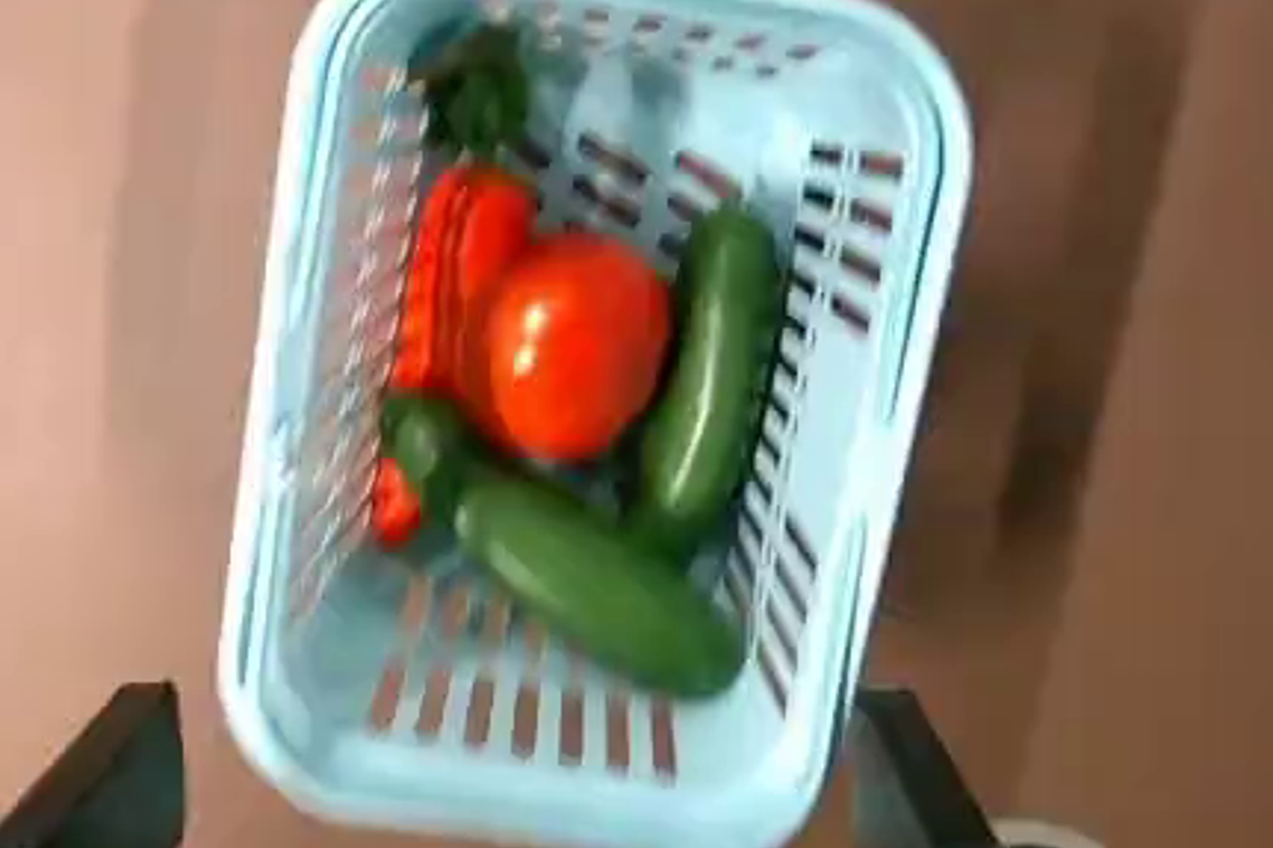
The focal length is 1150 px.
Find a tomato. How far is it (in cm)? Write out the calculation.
Position in the image: (577, 344)
Edge pixels: (533, 460), (608, 236)
Size in the image = √((608 − 533)² + (460 − 236)²) = 236 px
Real size ≈ 9.1 cm
Depth = focal length × real size / size in the image = 1150 × 9.1 / 236 = 44.3 cm
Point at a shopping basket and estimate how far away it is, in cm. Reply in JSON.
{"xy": [329, 220], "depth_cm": 34.5}
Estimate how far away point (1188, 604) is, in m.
0.519
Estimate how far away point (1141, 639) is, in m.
0.522
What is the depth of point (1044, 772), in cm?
53.3
